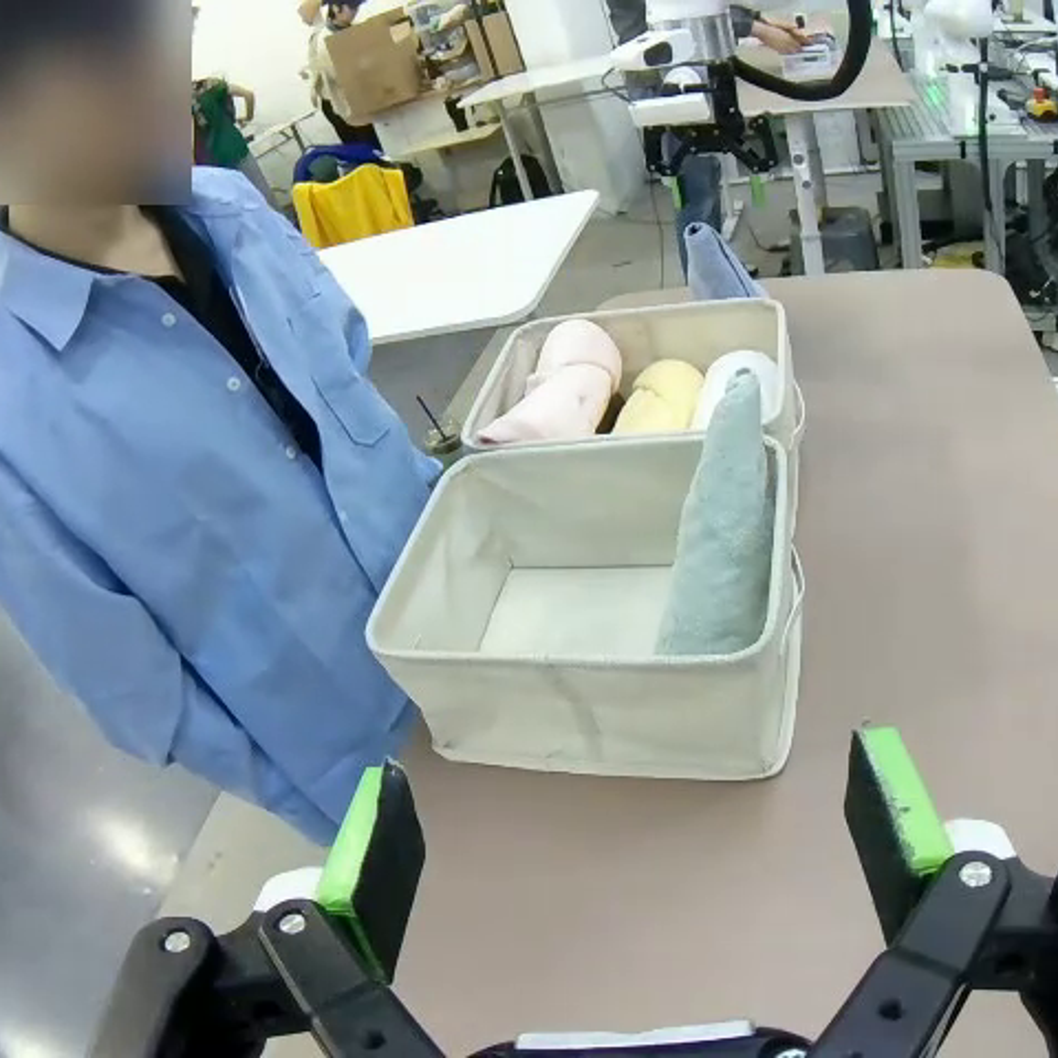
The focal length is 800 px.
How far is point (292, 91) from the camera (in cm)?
406.7
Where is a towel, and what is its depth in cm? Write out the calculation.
Position in the image: (717, 600)
Edge pixels: (685, 509), (771, 526)
Apparent size = sqrt((771 - 685)^2 + (526 - 509)^2) = 88 px
True size ≈ 6.2 cm
Depth = focal length * true size / apparent size = 800 * 6.2 / 88 = 56.4 cm
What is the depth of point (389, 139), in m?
3.78
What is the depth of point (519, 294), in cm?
130.5
